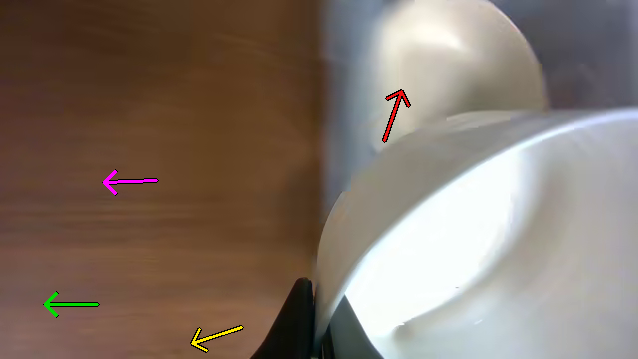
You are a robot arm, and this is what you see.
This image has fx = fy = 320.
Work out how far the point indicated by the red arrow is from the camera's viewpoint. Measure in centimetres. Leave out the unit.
31.7
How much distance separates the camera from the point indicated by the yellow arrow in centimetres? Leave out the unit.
27.8
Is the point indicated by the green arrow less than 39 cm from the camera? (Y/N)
Y.
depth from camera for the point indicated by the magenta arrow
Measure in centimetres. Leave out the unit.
26.5
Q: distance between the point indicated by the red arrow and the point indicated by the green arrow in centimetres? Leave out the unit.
35.1
